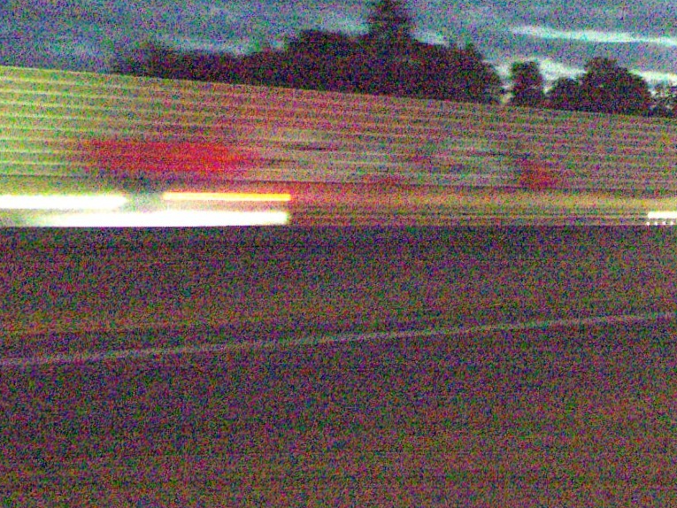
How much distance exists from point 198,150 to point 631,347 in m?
22.3

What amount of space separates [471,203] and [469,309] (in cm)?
2257

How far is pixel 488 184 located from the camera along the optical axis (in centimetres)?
3290

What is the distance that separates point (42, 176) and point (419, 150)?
12.5 m

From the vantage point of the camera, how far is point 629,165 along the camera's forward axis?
116 feet

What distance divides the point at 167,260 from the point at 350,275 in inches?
78.7

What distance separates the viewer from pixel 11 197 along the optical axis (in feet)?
87.7

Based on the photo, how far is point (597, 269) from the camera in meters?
11.3

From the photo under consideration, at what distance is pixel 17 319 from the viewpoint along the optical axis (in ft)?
28.3

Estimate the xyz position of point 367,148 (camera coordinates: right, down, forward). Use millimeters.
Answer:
(1090, -3594, 30861)

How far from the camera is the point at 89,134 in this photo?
90.2 ft

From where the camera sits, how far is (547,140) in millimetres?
33742

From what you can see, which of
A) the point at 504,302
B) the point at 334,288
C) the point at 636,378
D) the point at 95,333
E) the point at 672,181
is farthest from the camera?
the point at 672,181

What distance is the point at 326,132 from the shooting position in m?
30.2

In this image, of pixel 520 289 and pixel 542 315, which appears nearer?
pixel 542 315

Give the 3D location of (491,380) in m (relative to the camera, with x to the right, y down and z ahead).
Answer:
(1.20, 0.94, 6.74)

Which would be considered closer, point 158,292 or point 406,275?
point 158,292

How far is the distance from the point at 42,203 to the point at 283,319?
59.8 feet

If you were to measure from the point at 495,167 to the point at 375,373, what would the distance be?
26746mm

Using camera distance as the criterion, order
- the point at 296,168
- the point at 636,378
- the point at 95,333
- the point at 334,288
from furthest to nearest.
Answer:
the point at 296,168 > the point at 334,288 > the point at 95,333 > the point at 636,378

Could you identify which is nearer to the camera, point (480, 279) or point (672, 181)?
point (480, 279)

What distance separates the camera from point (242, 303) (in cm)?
940

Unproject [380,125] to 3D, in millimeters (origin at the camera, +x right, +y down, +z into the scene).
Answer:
(1519, -4384, 30914)
